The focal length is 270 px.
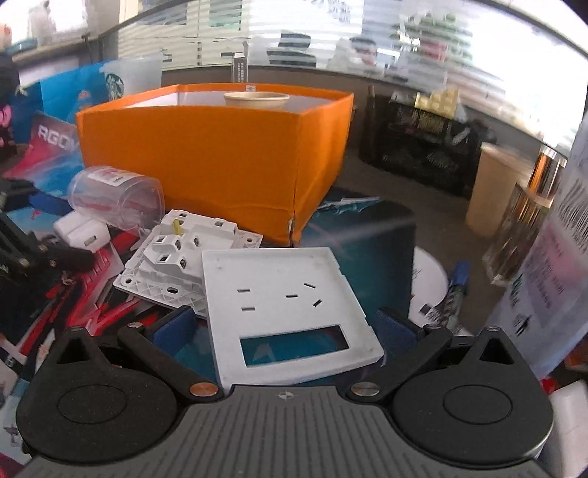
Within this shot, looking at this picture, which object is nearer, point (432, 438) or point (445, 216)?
point (432, 438)

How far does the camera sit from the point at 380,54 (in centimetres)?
36.6

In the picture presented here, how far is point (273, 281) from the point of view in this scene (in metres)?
0.155

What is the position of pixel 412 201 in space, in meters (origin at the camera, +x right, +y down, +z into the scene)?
(0.155, -0.051, 0.301)

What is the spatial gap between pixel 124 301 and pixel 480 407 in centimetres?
18.9

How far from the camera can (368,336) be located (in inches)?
5.12

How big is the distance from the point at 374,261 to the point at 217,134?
0.488ft

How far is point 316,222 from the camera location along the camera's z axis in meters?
0.242

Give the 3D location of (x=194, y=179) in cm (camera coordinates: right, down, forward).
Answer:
(-6.9, -5.1, 20.5)

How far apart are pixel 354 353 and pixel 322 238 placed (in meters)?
0.118

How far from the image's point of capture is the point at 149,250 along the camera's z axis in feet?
0.544

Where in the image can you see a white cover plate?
(287,305)

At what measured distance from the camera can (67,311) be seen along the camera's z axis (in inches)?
5.65

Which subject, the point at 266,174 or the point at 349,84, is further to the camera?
the point at 349,84

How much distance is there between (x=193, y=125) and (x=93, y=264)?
0.436 feet

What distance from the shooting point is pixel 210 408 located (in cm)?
4.9

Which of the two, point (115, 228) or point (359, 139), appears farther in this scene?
point (359, 139)

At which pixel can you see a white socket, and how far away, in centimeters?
(184, 257), 16.4 centimeters

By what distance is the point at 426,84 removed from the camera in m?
0.354
